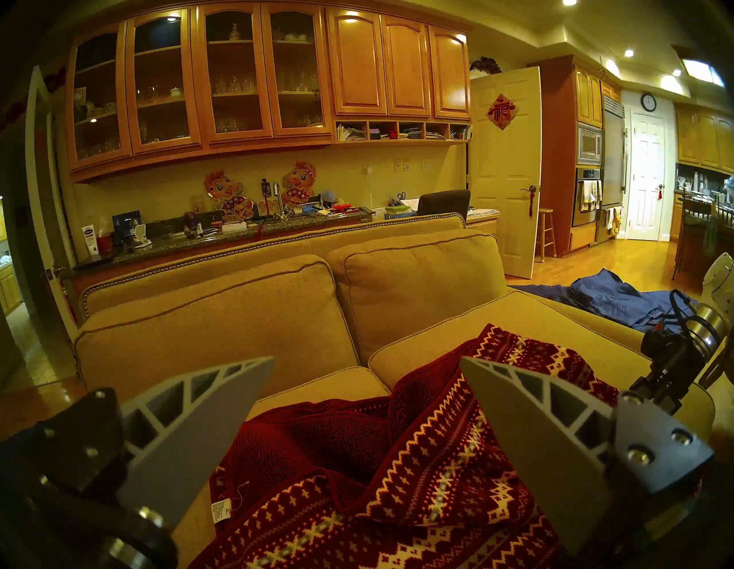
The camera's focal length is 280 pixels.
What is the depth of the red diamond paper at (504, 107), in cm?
259.0
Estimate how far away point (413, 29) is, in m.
1.875
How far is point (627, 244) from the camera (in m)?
3.518
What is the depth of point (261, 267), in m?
0.710
